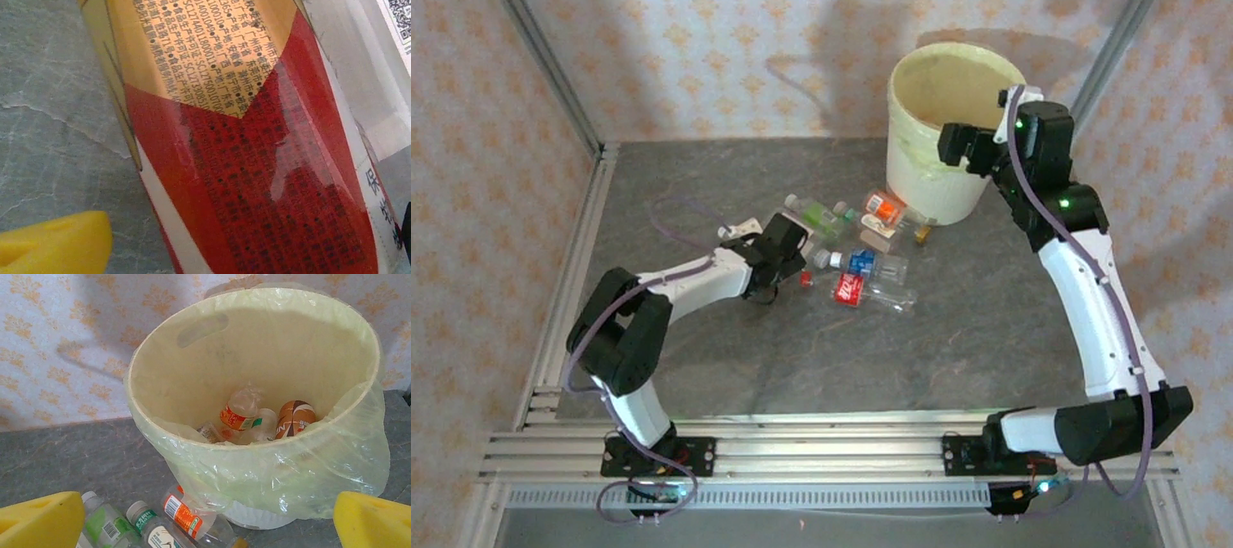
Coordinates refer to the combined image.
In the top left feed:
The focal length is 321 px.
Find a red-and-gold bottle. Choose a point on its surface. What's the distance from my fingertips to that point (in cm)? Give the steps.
Where the fingertips would meet: at (255, 218), depth ≈ 9.4 cm
Red-and-gold bottle: at (230, 108), depth ≈ 7.8 cm
Forward = object depth - fingertip depth = 7.8 - 9.4 = -1.6 cm
Right of the fingertips ≈ -0.6 cm
Down from the fingertips ≈ -3.3 cm
Distance = √(forward² + right² + down²) = √((-1.6)² + (-0.6)² + (-3.3)²) = 3.7 cm
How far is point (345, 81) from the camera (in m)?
0.157
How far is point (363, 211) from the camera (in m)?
0.082
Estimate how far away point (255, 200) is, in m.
0.078
